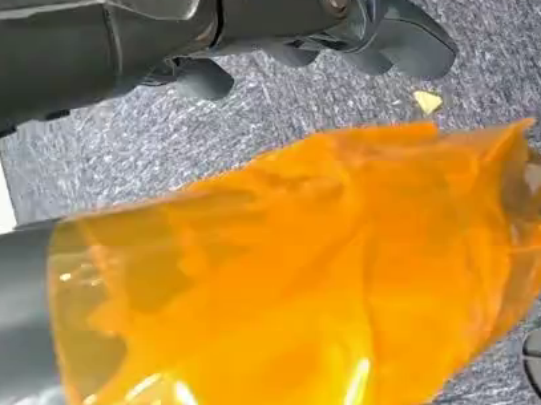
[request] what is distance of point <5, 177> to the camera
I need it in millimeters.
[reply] Roughly 1229mm.
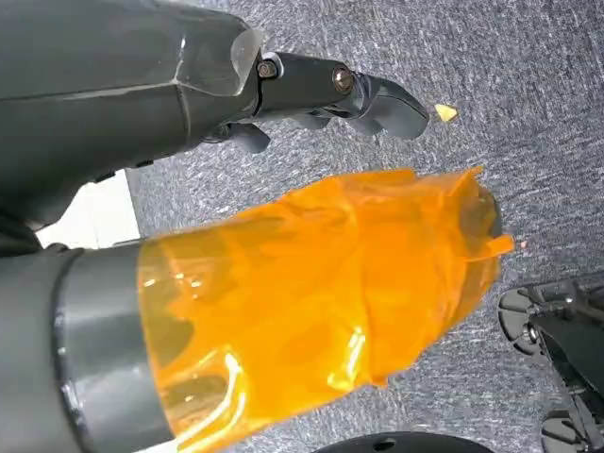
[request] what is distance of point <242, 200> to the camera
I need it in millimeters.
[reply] Roughly 865mm.
